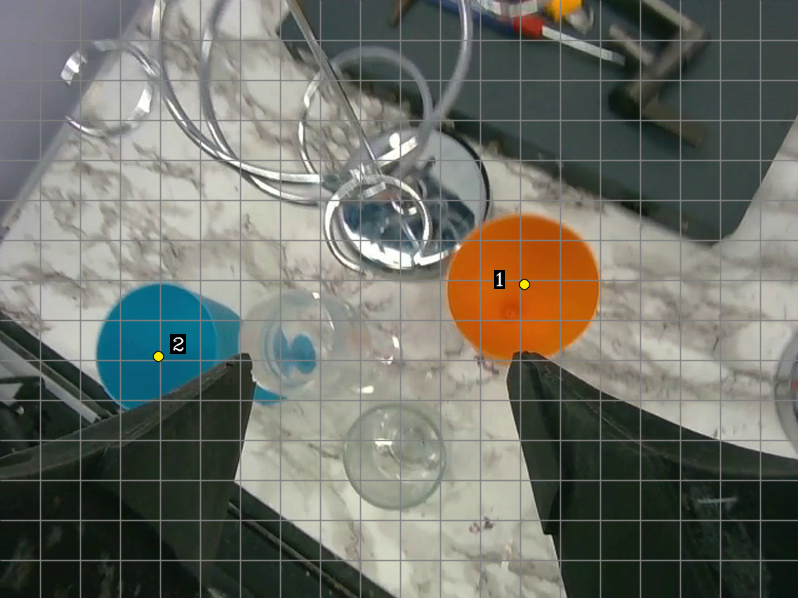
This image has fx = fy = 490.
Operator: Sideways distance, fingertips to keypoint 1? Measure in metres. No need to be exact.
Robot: right: 0.09
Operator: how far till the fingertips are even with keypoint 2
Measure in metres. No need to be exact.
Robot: 0.11
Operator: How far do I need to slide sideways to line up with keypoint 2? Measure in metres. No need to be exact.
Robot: left: 0.16
